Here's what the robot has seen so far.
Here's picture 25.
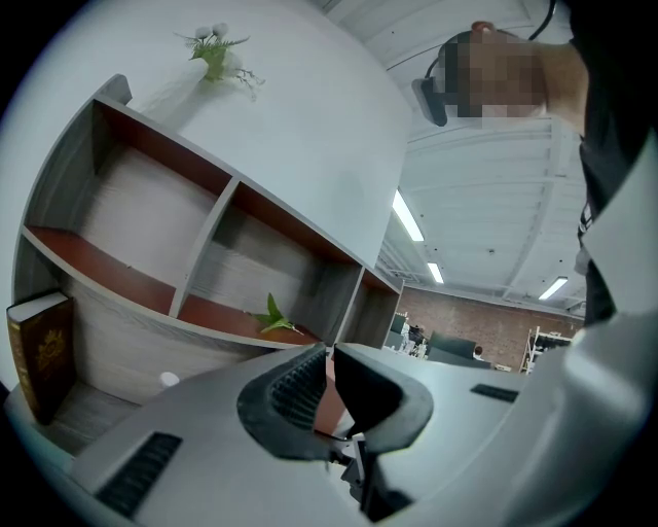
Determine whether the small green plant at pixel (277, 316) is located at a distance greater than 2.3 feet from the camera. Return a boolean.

False

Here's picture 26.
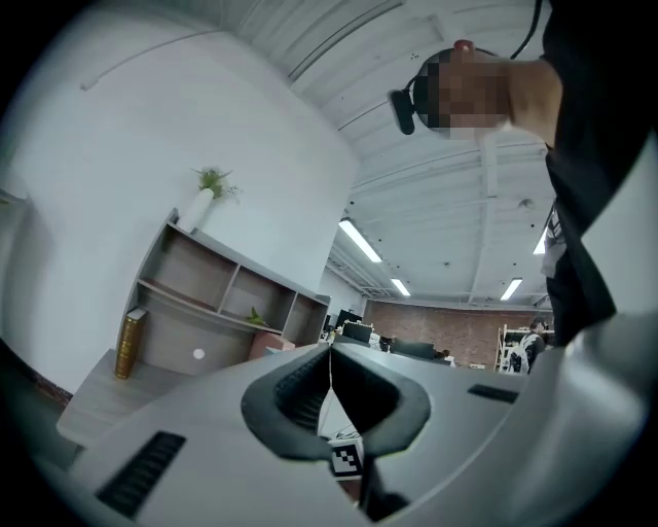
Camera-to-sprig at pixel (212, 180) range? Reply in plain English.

Looking through the camera, the sprig at pixel (212, 180) is about 1.6 feet away.

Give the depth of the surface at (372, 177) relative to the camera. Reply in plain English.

In camera coordinates, the surface at (372, 177) has a depth of 5.8 feet.

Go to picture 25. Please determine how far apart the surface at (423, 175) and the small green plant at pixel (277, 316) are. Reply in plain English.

The 3D distance between the surface at (423, 175) and the small green plant at pixel (277, 316) comes to 7.1 feet.

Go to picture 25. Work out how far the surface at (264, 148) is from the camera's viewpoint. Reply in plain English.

The depth of the surface at (264, 148) is 1.0 feet.

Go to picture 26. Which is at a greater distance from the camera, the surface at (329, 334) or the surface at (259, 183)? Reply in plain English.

Seen from the camera, of the surface at (329, 334) and the surface at (259, 183) the further one is the surface at (329, 334).

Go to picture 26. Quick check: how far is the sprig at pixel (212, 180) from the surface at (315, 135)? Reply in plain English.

Taking depth into account, the sprig at pixel (212, 180) and the surface at (315, 135) are 3.2 feet apart.

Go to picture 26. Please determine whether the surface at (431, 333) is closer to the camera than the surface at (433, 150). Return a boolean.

False

